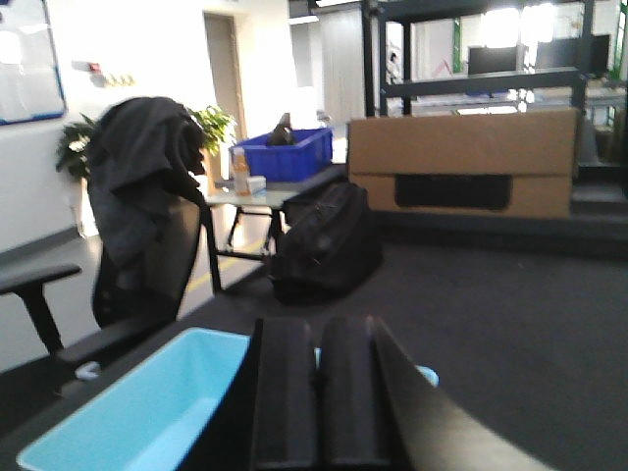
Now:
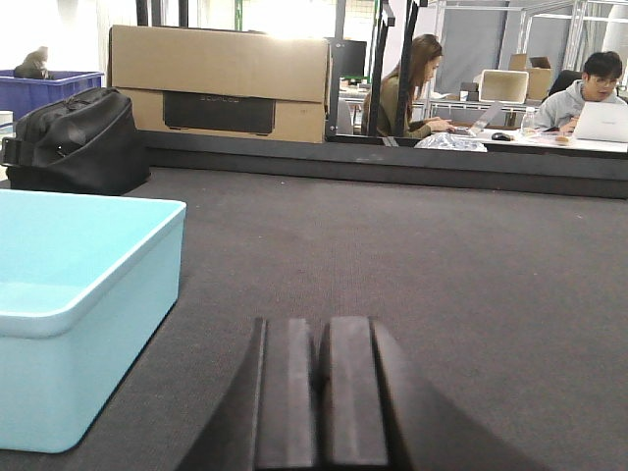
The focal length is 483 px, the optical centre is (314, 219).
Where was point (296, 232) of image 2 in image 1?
[546, 356]
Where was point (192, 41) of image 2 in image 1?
[424, 127]
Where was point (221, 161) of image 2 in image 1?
[452, 239]
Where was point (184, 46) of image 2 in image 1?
[416, 132]
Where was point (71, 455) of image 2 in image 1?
out of view
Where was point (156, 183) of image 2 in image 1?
[389, 268]
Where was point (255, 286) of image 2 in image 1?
hidden
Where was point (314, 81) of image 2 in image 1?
[559, 154]
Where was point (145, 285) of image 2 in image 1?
out of view
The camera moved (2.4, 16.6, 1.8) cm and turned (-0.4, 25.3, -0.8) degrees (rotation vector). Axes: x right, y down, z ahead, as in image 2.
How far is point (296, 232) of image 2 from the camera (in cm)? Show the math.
Match in image 1: (546, 356)
Lens distortion: small
Without the rotation = (546, 356) rotated by (0.4, -25.3, 0.8) degrees = (315, 341)
Parallax in y = 341 - 232 = 109 px
Pixels from centre = 341 - 219 = 122 px
Depth = (focal length * move down - pixels from centre * move ahead) / parallax = (483 * 16.6 - 122 * 1.8) / 109 = (8017.8 - 219.6) / 109 = 7798.2 / 109 = 71.5 cm
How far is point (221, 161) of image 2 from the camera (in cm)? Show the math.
Match in image 1: (452, 239)
Lens distortion: small
Without the rotation = (452, 239) rotated by (0.4, -25.3, 0.8) degrees = (234, 235)
Parallax in y = 235 - 161 = 74 px
Pixels from centre = 235 - 219 = 16 px
Depth = (focal length * move down - pixels from centre * move ahead) / parallax = (483 * 16.6 - 16 * 1.8) / 74 = (8017.8 - 28.8) / 74 = 7989 / 74 = 108.0 cm
